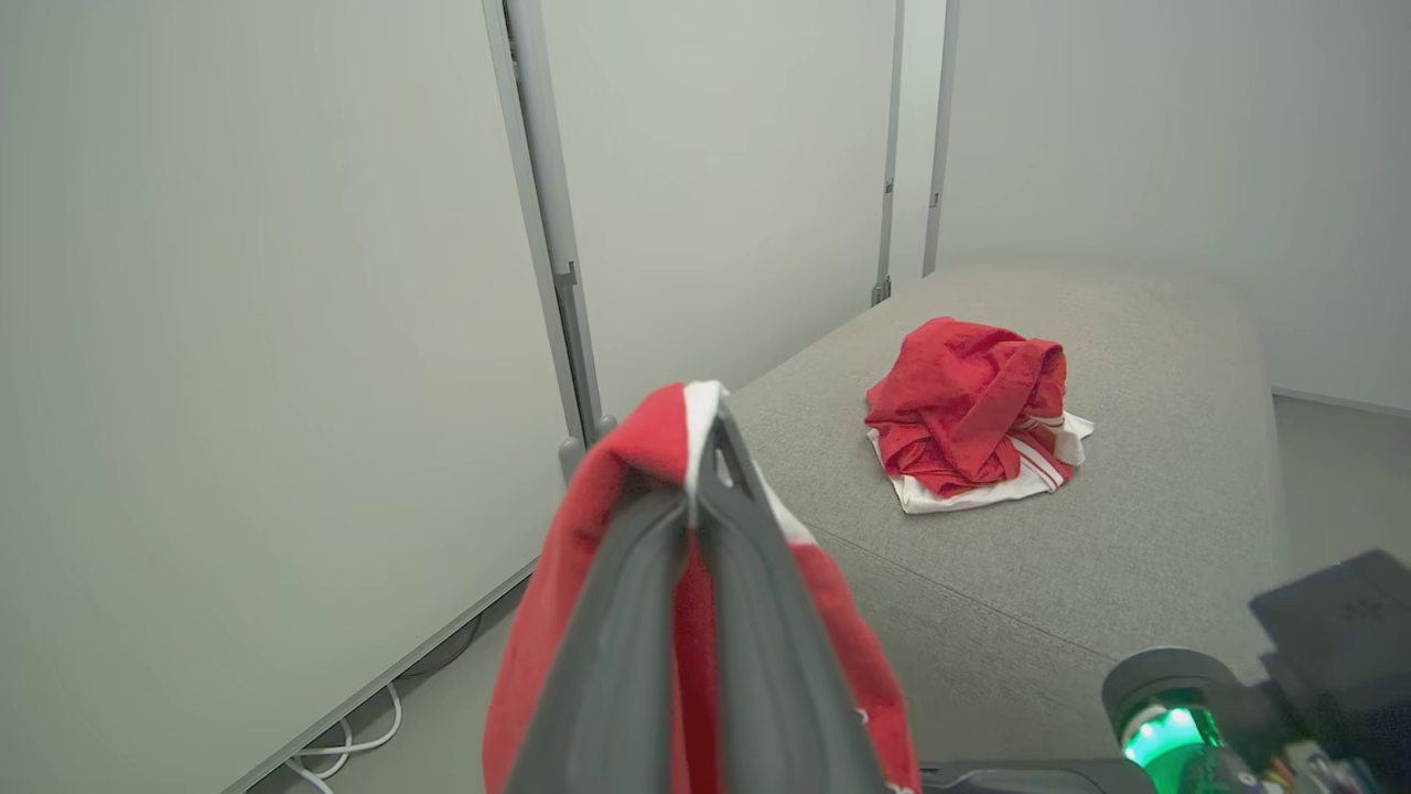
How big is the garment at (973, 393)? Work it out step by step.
Physical size ≈ 15.8 cm
Edges: (959, 321), (995, 501)
Size in pixels = √((995 − 959)² + (501 − 321)²) = 184 px
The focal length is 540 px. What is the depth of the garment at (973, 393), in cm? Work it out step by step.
Depth = focal length × physical size / size in pixels = 540 × 15.8 / 184 = 46.4 cm
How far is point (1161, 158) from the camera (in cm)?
106.9
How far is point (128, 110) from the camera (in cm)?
39.7
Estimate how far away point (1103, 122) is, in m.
1.11
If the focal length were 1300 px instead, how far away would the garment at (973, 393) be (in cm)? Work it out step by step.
Depth = focal length × physical size / size in pixels = 1300 × 15.8 / 184 = 111.6 cm
